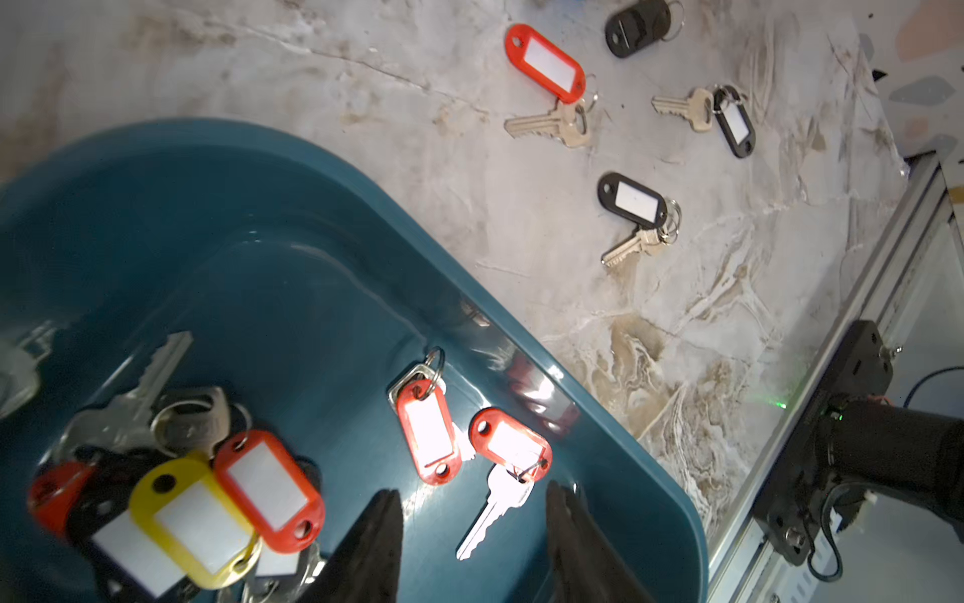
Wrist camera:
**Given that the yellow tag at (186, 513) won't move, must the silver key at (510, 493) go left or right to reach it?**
left

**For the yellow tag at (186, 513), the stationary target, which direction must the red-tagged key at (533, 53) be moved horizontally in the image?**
left

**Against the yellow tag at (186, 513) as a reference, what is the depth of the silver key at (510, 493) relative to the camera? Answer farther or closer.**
farther

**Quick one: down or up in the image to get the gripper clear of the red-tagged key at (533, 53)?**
down

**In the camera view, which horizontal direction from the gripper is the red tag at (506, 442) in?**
right

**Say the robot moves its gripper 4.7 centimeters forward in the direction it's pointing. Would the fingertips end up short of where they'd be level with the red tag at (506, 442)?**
yes

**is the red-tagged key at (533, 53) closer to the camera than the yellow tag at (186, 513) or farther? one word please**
farther

